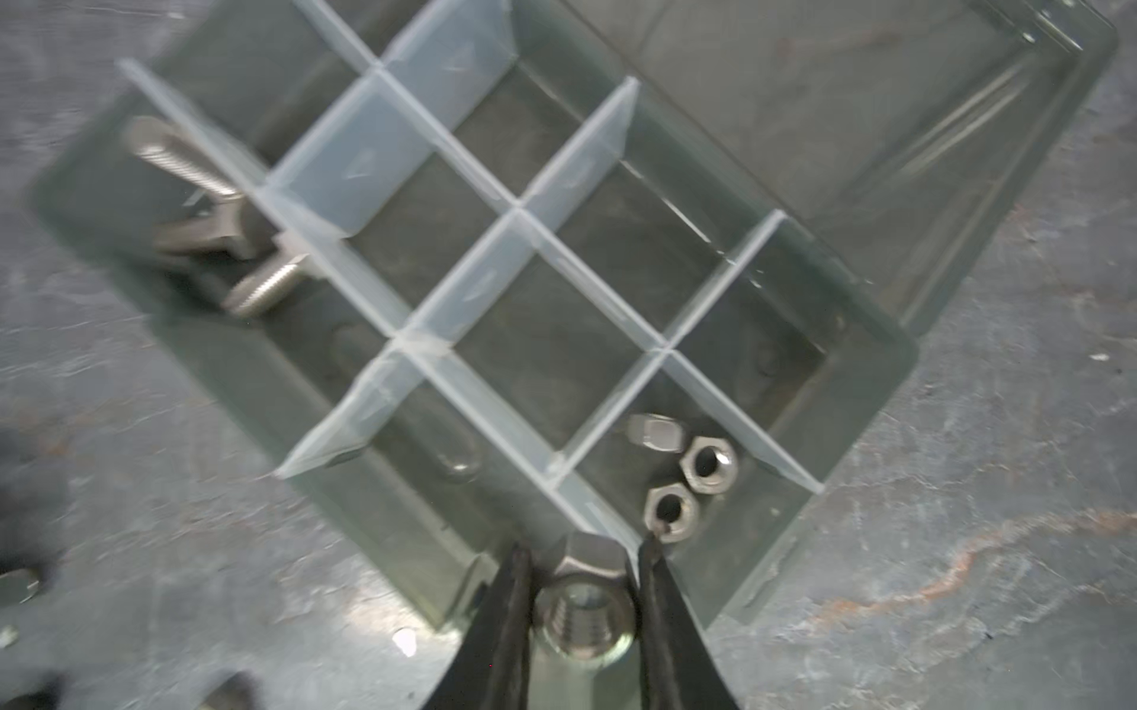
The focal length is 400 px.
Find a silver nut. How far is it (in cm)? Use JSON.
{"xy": [708, 464], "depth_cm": 19.0}
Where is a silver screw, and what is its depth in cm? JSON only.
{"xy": [151, 139], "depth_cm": 15.7}
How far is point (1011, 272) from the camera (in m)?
0.207
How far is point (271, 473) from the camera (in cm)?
19.8
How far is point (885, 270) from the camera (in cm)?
20.6
